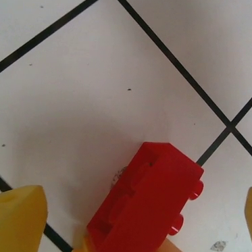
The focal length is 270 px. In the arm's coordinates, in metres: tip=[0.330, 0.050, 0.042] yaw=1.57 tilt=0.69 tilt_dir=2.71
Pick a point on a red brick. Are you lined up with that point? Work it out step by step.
Red brick: pixel (146, 206)
Spot straight below the gripper: (140, 196)
Offset right in the picture ~ 0.002 m
Offset up in the picture ~ -0.004 m
Picture right, in the arm's axes = (cos(yaw), sin(yaw)) = (cos(1.57), sin(1.57)) = (0.001, 1.000)
Picture up, in the arm's axes = (-sin(yaw), cos(yaw)) = (-1.000, 0.001)
Move = offset right * picture right + offset up * picture up = 0.002 * (0.001, 1.000) + (-0.004) * (-1.000, 0.001) = (0.004, 0.002) m
New position = tip + move = (0.330, 0.050) + (0.004, 0.002) = (0.334, 0.052) m
Distance to move = sqrt(0.004**2 + 0.002**2) = 0.004 m
Lined up (within 0.02 m)? 0.004 < 0.02, so yes
